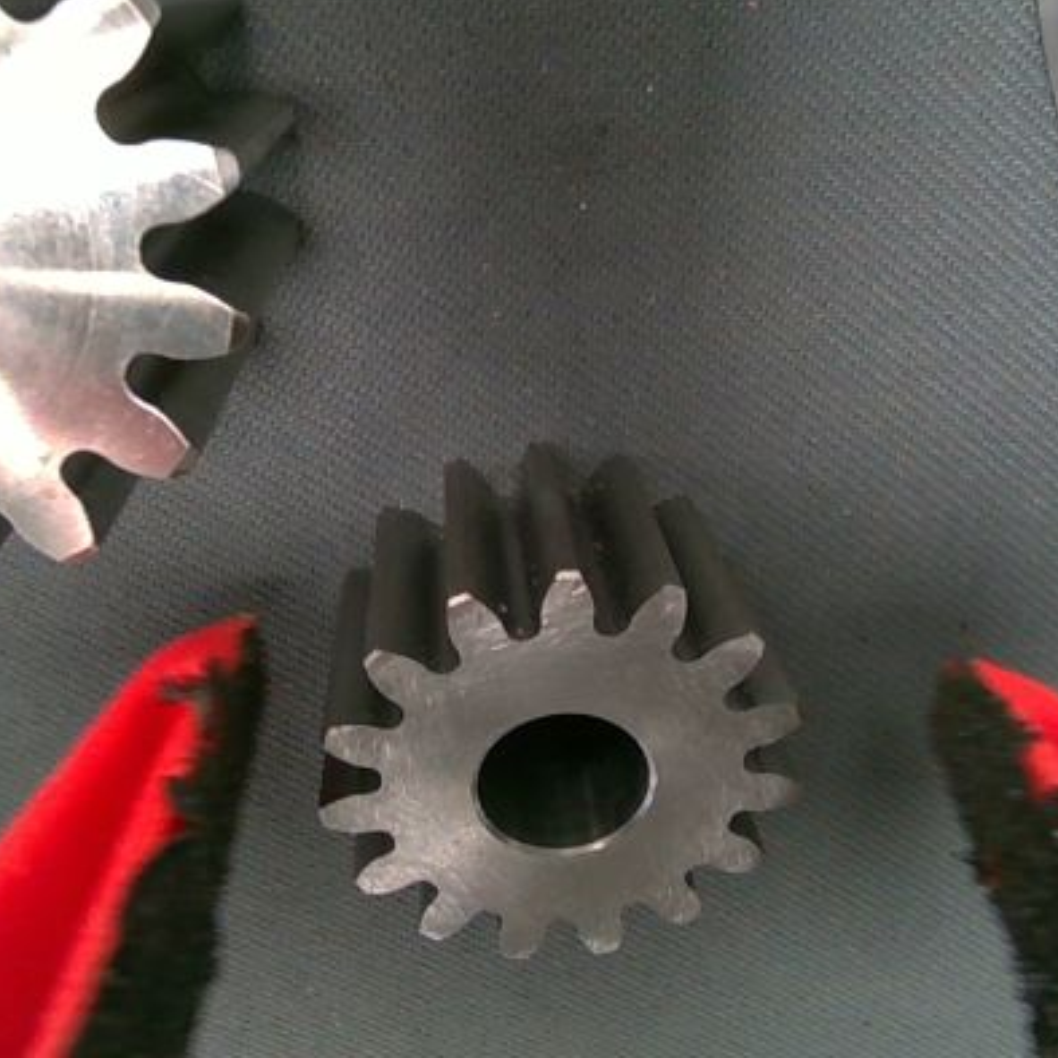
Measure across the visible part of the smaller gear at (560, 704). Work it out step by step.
True size: about 4.0 cm
Endpoints: (332, 688), (795, 721)
Apparent size = sqrt((795 - 332)^2 + (721 - 688)^2) = 464 px
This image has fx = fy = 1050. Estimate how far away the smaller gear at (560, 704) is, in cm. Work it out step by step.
Depth = focal length * true size / apparent size = 1050 * 4.0 / 464 = 9.1 cm
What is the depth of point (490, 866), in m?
0.09
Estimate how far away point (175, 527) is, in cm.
10.7
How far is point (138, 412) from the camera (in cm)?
6.9
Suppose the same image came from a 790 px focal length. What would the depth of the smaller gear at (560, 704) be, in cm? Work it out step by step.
Depth = focal length * true size / apparent size = 790 * 4.0 / 464 = 6.8 cm
